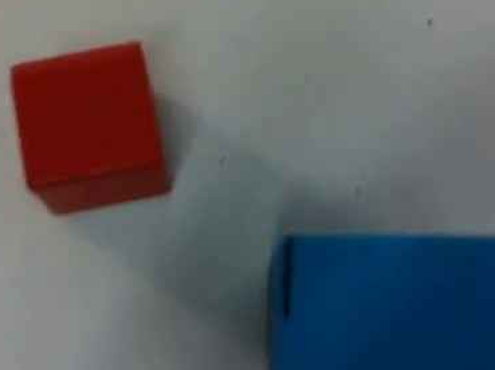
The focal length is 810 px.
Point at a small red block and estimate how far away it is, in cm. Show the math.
Pixel: (86, 113)
Edges: (72, 53), (102, 206)
Size in pixels = sqrt((102 - 72)^2 + (206 - 53)^2) = 156 px
Real size ≈ 3.6 cm
Depth = focal length * real size / size in pixels = 810 * 3.6 / 156 = 18.7 cm
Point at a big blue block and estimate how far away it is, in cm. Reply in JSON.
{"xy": [413, 365], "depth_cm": 14.4}
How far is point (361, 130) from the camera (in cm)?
20.1
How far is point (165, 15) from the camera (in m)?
0.206
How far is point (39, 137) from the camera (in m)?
0.172
